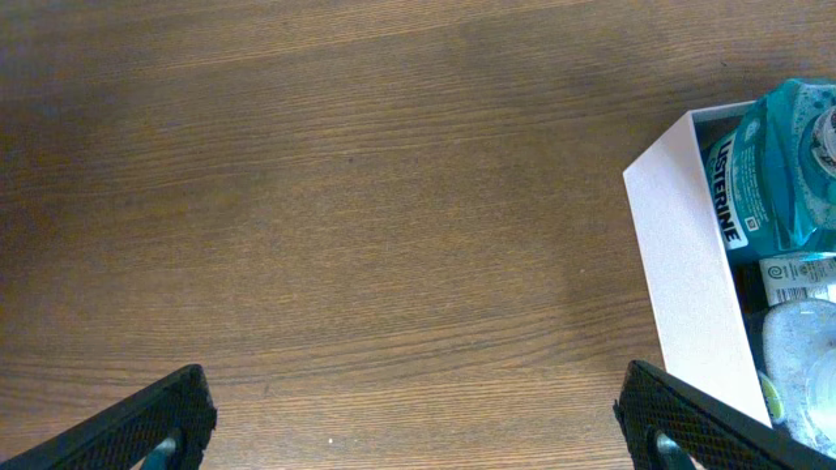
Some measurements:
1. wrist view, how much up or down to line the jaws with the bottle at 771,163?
Up: 2 centimetres
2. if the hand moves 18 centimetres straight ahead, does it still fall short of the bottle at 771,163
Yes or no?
No
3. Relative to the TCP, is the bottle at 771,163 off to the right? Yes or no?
Yes
